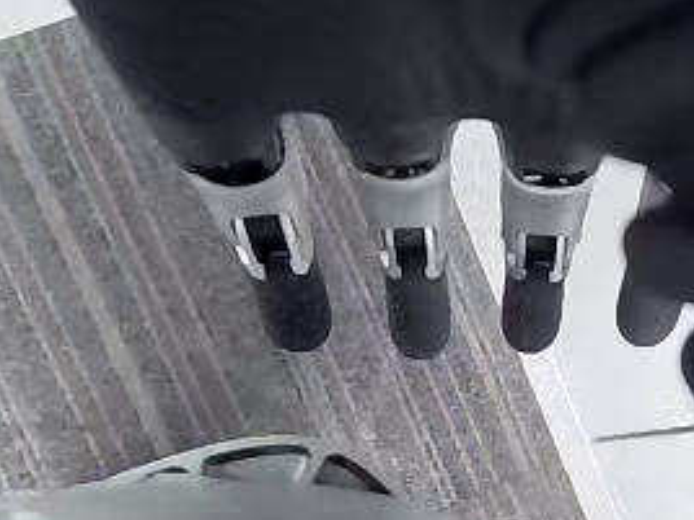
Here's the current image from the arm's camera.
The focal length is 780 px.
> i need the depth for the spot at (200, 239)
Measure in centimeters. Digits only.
62.2
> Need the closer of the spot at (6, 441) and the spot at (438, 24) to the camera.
spot at (438, 24)
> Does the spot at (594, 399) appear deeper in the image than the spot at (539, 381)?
no
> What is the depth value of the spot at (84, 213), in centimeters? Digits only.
62.9
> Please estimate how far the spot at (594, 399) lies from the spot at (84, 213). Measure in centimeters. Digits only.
38.0
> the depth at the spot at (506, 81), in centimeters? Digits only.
7.6
